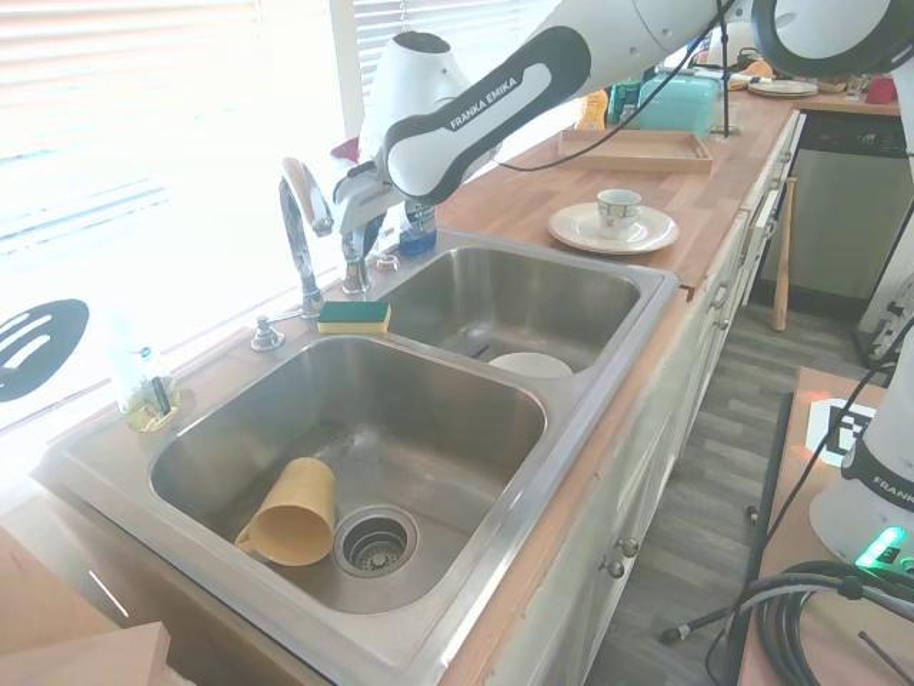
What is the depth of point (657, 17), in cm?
49.8
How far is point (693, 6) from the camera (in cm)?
48.6
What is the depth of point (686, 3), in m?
0.485
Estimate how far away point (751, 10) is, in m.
0.487
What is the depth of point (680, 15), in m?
0.493
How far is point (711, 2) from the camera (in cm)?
48.3
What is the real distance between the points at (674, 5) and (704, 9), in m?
0.027
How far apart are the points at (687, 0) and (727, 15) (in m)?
0.044
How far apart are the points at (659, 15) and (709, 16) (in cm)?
4.4
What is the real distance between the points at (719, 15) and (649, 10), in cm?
6.3
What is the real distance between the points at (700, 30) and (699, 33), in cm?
0.4
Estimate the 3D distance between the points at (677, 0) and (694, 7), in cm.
1.7
